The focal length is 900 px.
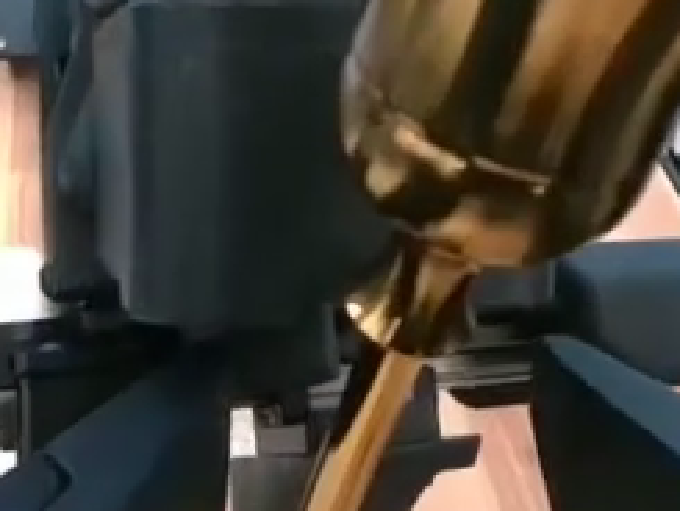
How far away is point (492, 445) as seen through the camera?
0.45 meters

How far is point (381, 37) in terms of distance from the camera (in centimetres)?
7.2

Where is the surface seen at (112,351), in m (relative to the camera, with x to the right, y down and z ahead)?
(-0.036, 0.015, 0.140)

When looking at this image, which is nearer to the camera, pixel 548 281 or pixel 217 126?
pixel 217 126

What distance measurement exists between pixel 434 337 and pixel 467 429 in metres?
0.37

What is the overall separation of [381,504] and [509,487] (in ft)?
0.97

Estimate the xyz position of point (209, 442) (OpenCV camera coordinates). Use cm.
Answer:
(-1.3, 1.9, 9.0)

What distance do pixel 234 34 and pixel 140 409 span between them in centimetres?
3.9

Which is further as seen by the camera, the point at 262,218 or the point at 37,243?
the point at 37,243

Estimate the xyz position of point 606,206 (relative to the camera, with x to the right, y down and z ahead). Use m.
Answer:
(0.022, -0.004, 0.075)

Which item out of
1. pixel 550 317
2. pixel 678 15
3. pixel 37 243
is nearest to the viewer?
pixel 678 15

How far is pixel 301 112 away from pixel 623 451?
0.05 metres

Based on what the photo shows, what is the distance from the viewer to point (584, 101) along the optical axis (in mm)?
67

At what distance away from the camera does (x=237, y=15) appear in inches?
3.59

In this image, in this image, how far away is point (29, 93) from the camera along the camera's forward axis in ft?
1.84

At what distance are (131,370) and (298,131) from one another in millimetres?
63

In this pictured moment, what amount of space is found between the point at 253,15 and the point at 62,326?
7.0 cm

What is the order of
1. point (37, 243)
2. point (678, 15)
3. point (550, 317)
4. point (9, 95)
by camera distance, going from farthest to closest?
point (9, 95) > point (37, 243) > point (550, 317) > point (678, 15)

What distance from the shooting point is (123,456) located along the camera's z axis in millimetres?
74

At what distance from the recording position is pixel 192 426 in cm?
8.4

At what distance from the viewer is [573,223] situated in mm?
75

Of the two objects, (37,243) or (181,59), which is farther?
(37,243)

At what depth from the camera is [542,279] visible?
161mm
